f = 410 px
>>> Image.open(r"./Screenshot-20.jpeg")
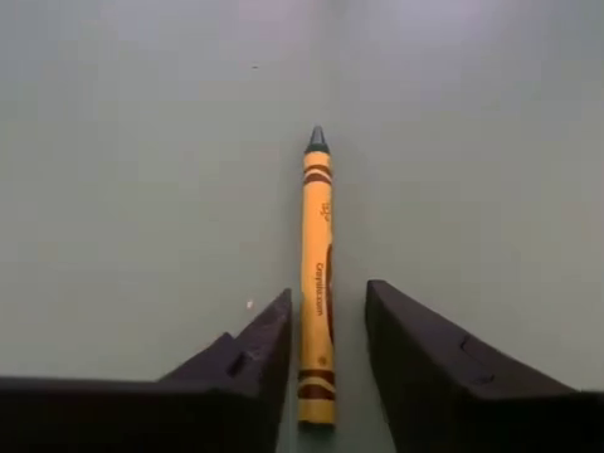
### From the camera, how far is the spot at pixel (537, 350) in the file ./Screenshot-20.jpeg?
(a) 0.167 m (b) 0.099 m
(b) 0.099 m

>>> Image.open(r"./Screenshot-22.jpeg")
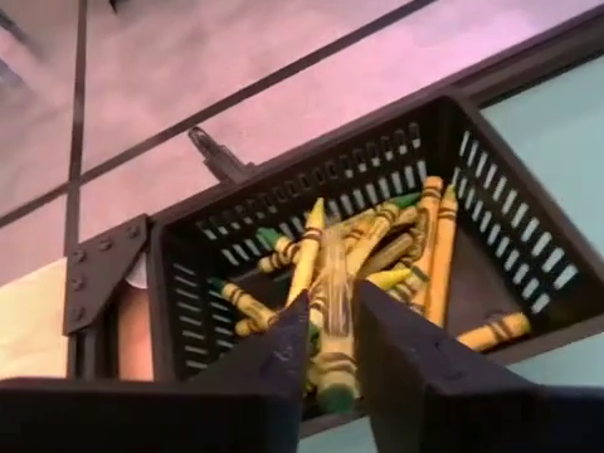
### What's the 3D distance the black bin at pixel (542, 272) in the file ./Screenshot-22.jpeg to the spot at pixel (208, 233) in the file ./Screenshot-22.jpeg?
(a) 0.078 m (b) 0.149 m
(b) 0.149 m

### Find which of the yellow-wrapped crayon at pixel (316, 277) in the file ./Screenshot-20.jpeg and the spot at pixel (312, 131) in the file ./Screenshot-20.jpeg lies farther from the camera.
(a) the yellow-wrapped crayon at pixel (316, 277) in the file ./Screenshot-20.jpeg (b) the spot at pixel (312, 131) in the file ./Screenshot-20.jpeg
(b) the spot at pixel (312, 131) in the file ./Screenshot-20.jpeg

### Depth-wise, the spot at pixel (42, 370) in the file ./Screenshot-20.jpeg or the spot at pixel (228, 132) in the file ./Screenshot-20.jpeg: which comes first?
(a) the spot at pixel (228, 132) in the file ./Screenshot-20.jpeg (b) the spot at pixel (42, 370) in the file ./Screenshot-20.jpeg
(b) the spot at pixel (42, 370) in the file ./Screenshot-20.jpeg

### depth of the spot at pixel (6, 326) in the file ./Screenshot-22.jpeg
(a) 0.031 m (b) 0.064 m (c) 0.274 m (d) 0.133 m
(c) 0.274 m

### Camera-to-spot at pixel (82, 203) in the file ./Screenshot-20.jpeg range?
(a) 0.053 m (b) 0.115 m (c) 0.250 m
(b) 0.115 m

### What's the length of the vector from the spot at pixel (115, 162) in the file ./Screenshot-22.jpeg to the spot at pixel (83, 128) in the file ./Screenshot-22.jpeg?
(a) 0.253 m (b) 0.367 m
(b) 0.367 m

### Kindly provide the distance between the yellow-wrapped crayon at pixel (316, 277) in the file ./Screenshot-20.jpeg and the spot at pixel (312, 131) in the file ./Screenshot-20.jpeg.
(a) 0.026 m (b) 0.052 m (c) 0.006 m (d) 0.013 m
(b) 0.052 m

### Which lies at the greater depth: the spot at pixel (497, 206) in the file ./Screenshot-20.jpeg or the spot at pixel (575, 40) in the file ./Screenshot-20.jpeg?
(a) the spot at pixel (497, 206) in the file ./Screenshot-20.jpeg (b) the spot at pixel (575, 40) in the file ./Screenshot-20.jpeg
(b) the spot at pixel (575, 40) in the file ./Screenshot-20.jpeg

